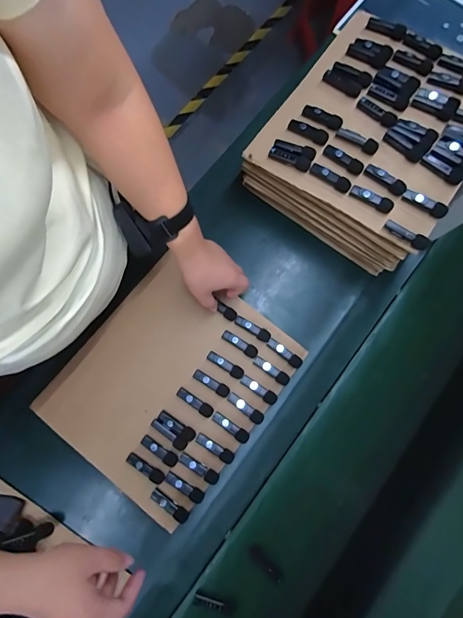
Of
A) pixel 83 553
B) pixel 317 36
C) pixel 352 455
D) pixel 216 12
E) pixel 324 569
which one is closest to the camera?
pixel 83 553

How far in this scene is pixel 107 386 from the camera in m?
0.58

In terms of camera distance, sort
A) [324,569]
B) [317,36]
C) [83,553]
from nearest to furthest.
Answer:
[83,553], [324,569], [317,36]

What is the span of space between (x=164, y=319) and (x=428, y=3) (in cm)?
85.8

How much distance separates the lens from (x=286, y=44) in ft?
4.84

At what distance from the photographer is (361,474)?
1.820 feet

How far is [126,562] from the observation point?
38.7cm

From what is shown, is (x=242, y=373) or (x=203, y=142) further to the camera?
(x=203, y=142)

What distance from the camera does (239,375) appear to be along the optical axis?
57.9 centimetres

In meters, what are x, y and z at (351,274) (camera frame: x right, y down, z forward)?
(0.213, -0.061, 0.633)

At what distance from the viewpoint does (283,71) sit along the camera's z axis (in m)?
1.44

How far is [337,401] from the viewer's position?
60.1cm

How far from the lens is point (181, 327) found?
59.5cm

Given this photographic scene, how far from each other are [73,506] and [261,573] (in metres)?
0.30

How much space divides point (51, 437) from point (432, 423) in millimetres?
754

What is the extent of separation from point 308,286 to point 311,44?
4.201 ft

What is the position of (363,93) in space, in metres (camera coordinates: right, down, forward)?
(0.207, -0.338, 0.558)

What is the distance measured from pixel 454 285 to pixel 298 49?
130.5 centimetres

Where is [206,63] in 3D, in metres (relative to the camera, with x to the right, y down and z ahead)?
(-0.110, -1.084, 1.573)

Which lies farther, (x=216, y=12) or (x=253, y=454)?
(x=216, y=12)

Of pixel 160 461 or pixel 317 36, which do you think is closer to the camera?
pixel 160 461

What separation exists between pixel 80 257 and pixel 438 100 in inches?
22.61

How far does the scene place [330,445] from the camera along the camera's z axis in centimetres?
58.0
